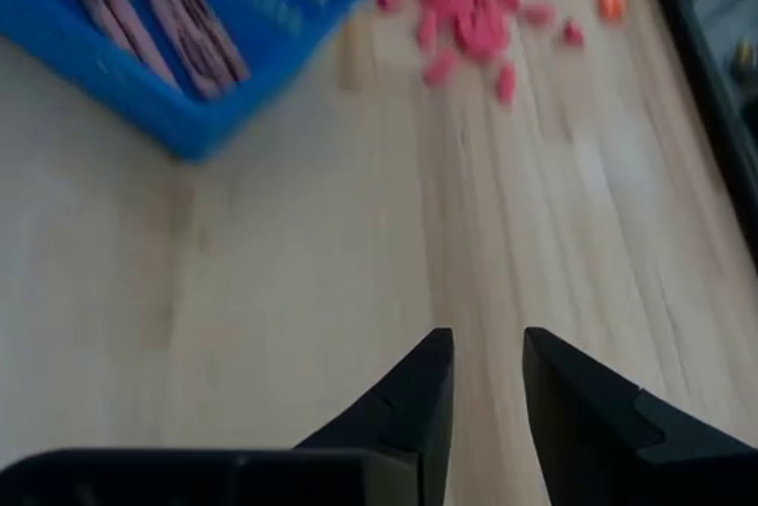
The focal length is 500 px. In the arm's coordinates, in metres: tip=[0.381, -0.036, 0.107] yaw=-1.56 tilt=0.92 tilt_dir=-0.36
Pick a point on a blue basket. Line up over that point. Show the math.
Blue basket: at (277, 16)
Spot straight below the gripper: (347, 423)
Offset right in the image ≈ -0.061 m
Offset up in the image ≈ 0.189 m
Image right, in the arm's axes = (cos(yaw), sin(yaw)) = (cos(-1.56), sin(-1.56)) = (0.011, -1.000)
Image up, in the arm's axes = (-sin(yaw), cos(yaw)) = (1.000, 0.011)
Move = offset right × image right + offset up × image up = -0.061 × (0.011, -1.000) + 0.189 × (1.000, 0.011) = (0.188, 0.063) m
New position = tip + move = (0.381, -0.036) + (0.188, 0.063) = (0.569, 0.027) m
Length of the move = √(0.188² + 0.063²) = 0.198 m
Lined up already (within 0.02 m)? 0.198 ≥ 0.02, so no
